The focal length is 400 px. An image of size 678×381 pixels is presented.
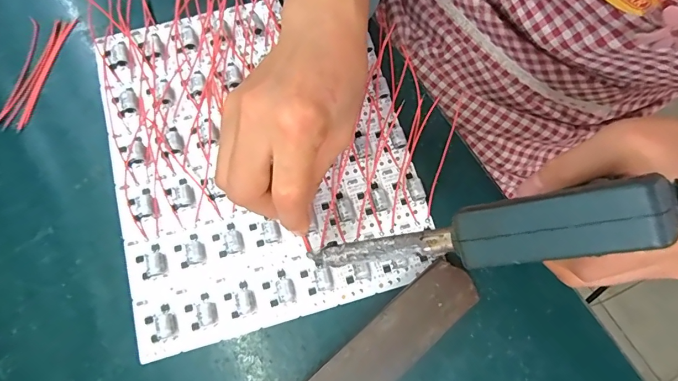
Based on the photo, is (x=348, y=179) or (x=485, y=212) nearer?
(x=485, y=212)

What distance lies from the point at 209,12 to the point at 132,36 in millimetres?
61

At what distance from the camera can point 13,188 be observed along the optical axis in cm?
29.1

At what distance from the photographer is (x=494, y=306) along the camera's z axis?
10.29 inches

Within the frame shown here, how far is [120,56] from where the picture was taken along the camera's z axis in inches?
11.92

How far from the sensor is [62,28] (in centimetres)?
32.2

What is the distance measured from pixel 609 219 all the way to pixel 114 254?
284 mm

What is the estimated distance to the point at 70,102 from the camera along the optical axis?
30.7 cm

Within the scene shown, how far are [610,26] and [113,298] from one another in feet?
1.121

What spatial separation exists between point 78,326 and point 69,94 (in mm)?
169

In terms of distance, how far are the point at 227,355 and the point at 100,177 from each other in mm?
154

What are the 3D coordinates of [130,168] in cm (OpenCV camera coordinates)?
(-14.5, -1.6, 28.8)

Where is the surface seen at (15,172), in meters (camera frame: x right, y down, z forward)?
(-0.229, -0.013, 0.295)

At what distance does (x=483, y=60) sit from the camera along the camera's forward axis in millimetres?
344

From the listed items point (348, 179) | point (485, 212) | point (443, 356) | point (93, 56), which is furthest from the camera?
point (93, 56)

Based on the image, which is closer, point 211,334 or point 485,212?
point 485,212

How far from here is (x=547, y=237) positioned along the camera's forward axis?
0.543ft

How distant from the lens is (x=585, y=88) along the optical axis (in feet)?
1.073

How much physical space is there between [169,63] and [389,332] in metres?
0.249

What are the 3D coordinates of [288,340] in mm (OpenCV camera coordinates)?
(-31, 95, 260)

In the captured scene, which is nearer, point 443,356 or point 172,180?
point 443,356

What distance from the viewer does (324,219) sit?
0.909 ft

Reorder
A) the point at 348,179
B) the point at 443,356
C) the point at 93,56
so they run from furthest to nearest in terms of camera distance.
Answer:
the point at 93,56 > the point at 348,179 > the point at 443,356
